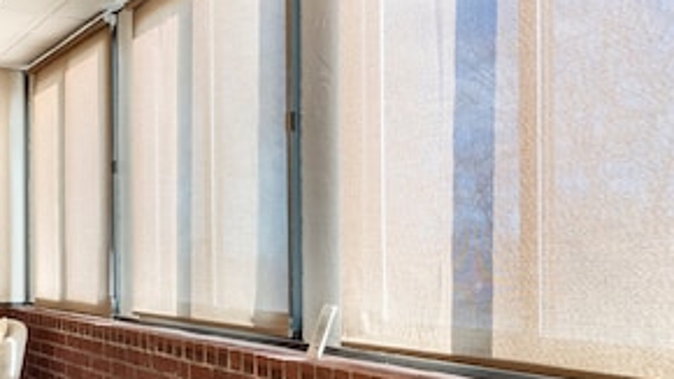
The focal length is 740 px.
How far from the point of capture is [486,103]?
2.33 m

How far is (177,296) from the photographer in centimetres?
364

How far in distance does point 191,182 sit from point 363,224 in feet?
4.01

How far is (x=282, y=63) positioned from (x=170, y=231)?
1.15 m

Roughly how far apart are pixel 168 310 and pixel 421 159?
1804 millimetres

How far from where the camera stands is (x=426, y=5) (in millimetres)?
2528

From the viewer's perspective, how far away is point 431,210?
2.45m

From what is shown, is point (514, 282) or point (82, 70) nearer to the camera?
point (514, 282)

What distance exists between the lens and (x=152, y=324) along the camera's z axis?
3.85 m

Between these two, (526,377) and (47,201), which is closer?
(526,377)

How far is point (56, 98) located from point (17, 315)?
1575mm

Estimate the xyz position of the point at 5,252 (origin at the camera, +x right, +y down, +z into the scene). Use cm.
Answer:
(-255, 47, 533)

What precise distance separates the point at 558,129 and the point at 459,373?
76 centimetres

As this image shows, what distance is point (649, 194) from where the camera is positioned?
197cm

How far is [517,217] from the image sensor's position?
2222 mm

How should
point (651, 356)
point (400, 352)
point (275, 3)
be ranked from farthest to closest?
1. point (275, 3)
2. point (400, 352)
3. point (651, 356)

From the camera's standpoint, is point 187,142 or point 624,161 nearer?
point 624,161

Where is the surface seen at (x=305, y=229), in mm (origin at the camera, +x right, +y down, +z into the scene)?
(-130, 156, 2893)

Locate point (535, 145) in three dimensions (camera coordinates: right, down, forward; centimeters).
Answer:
(53, -11, 220)

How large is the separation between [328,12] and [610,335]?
153 cm

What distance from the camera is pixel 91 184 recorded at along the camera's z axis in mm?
4553

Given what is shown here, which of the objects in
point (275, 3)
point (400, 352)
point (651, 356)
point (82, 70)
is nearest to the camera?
point (651, 356)

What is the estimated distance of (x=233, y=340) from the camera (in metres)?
3.19
